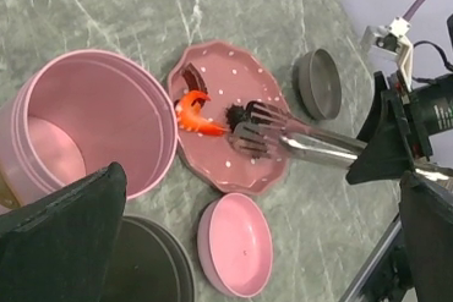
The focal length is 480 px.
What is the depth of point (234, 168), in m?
0.577
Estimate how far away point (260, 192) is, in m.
0.574
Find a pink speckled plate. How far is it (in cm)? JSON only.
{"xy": [234, 76], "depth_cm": 62.2}
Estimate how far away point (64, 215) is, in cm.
10.9
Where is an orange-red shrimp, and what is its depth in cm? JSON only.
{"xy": [187, 108], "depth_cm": 52.7}
